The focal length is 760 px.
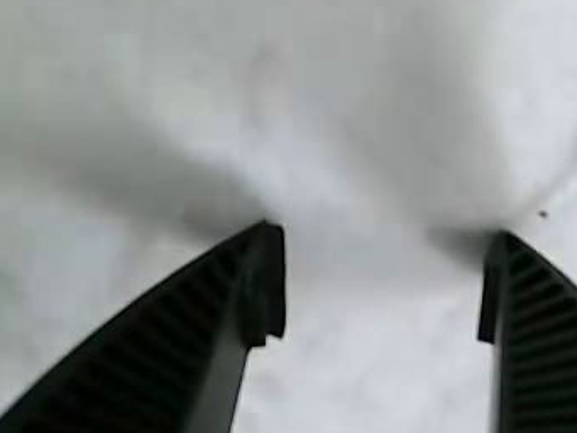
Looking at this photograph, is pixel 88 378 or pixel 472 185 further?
pixel 472 185

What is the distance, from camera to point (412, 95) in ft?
0.38

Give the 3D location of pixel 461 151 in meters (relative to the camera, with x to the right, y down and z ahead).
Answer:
(0.028, -0.010, 0.121)

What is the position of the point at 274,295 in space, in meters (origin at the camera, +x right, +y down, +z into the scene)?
(-0.002, 0.013, 0.132)

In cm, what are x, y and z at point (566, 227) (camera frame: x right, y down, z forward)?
(4.7, 0.2, 12.9)

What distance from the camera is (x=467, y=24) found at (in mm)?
107

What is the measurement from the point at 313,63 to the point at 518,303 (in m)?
0.04

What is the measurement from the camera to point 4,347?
148mm

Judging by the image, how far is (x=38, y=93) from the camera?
11.5 centimetres

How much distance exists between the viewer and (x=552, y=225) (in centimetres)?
12.9

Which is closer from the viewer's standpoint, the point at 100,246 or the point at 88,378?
the point at 88,378

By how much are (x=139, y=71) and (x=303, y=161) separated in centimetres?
2.9

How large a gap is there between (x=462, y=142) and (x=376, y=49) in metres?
0.02

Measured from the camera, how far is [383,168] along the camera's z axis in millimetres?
123

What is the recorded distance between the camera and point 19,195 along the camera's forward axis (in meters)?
0.13

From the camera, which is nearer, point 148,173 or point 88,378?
point 88,378

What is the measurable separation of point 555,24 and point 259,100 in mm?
45

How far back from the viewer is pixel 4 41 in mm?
109

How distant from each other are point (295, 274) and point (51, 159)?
4.6cm

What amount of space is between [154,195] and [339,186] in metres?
0.03

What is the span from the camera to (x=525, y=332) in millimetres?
104
